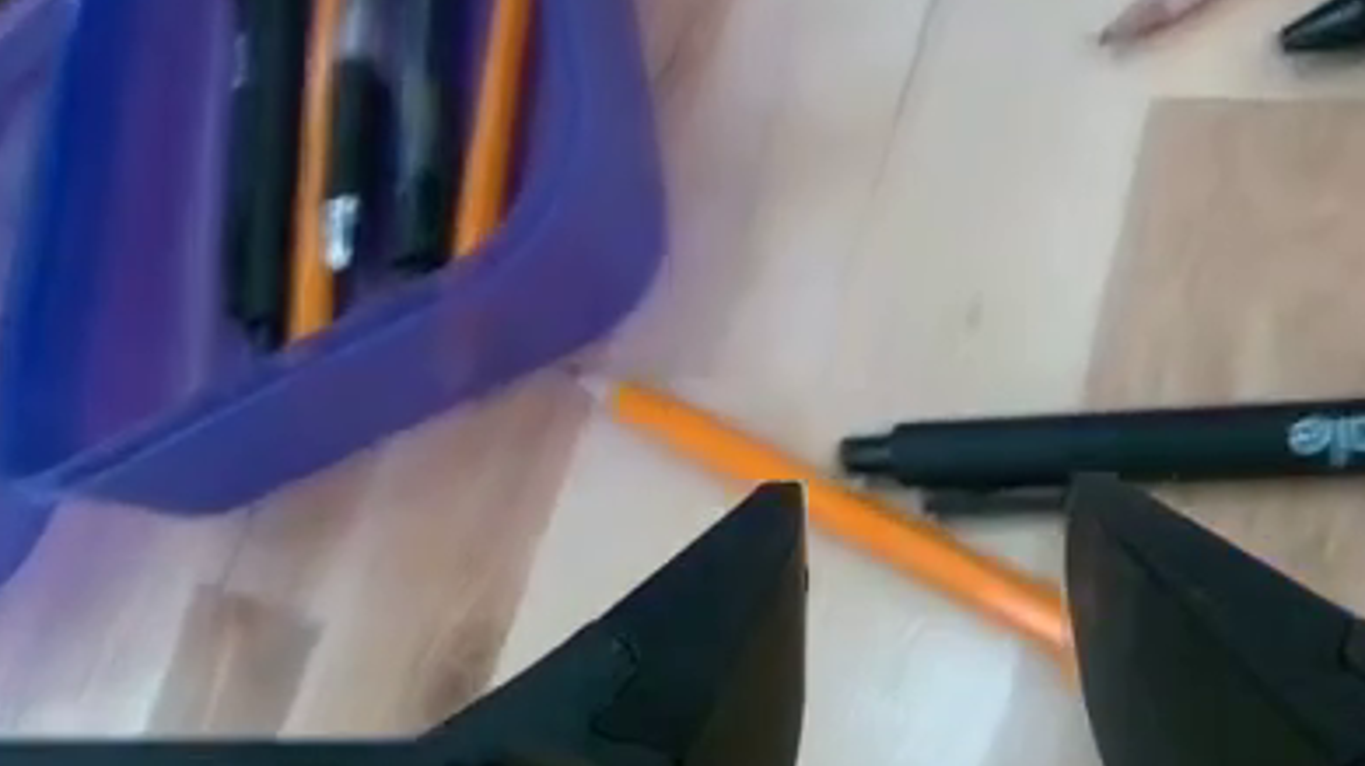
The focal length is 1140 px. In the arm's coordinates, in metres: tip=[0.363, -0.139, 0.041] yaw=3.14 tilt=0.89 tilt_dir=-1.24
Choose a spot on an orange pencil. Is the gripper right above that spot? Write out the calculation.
Orange pencil: pixel (838, 526)
Spot straight below the gripper: (1067, 640)
Gap right in the picture ≈ -0.032 m
Gap up in the picture ≈ 0.020 m
Picture right, in the arm's axes = (cos(yaw), sin(yaw)) = (cos(3.14), sin(3.14)) = (-1.000, 0.002)
Picture up, in the arm's axes = (-sin(yaw), cos(yaw)) = (-0.002, -1.000)
Move = gap right · picture right + gap up · picture up = -0.032 · (-1.000, 0.002) + 0.020 · (-0.002, -1.000) = (0.032, -0.020) m
Target = tip + move = (0.363, -0.139) + (0.032, -0.020) = (0.395, -0.159) m
Length of the move = √(0.032² + (-0.020)²) = 0.038 m
Lined up (within 0.02 m)? 0.038 ≥ 0.02, so no
